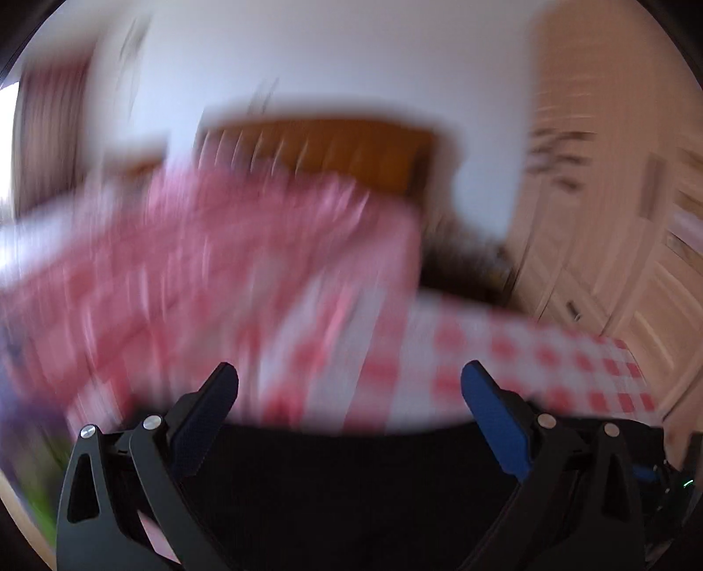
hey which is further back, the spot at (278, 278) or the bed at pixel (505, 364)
the spot at (278, 278)

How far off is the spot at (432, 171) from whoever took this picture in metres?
approximately 1.563 m

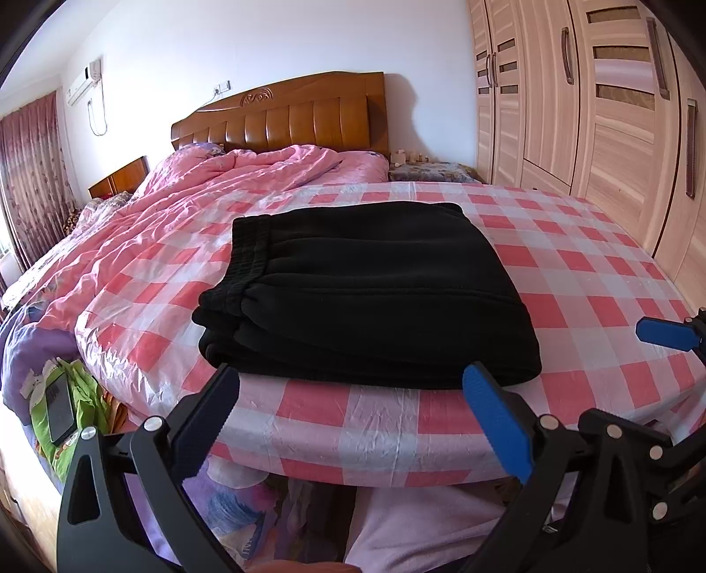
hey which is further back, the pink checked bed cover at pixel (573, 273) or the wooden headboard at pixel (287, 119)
the wooden headboard

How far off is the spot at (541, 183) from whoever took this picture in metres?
approximately 0.789 m

